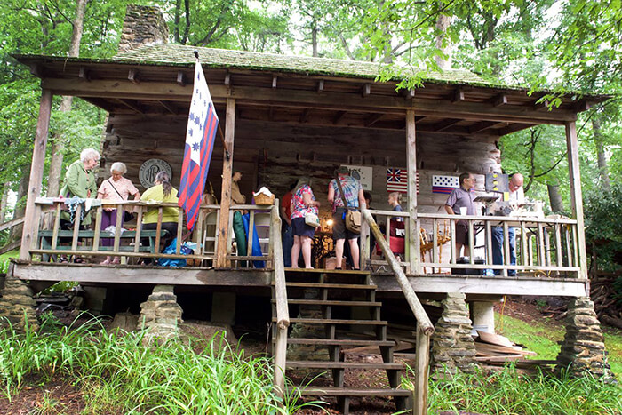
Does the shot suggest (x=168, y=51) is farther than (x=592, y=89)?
No

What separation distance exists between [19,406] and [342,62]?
924 centimetres

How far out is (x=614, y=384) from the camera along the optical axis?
6.48 metres

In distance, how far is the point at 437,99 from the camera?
294 inches

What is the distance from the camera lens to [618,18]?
5453 mm

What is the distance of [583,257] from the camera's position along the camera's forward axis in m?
7.17

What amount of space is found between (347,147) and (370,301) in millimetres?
4540

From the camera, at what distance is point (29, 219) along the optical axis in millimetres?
6383

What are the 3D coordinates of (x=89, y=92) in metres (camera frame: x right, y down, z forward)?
(-3.42, -1.77, 7.02)

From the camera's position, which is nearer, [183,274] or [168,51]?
[183,274]

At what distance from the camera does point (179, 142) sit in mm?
9336

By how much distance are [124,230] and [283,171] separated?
388 cm

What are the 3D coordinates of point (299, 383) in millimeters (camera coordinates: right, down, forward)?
(-149, 2188, 5656)

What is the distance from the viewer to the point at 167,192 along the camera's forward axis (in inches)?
252

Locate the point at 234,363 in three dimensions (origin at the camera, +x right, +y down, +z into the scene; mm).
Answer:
(-803, 1626, 4754)

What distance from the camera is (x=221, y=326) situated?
6832 millimetres

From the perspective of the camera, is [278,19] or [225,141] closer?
[225,141]

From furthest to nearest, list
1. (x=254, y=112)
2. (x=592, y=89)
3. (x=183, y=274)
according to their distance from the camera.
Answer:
(x=592, y=89) > (x=254, y=112) > (x=183, y=274)

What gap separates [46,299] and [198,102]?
259 inches

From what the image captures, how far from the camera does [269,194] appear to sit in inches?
256

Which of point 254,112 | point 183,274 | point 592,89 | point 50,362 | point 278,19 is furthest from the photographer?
point 278,19

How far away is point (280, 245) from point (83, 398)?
256 centimetres

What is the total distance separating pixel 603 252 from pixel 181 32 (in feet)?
58.5
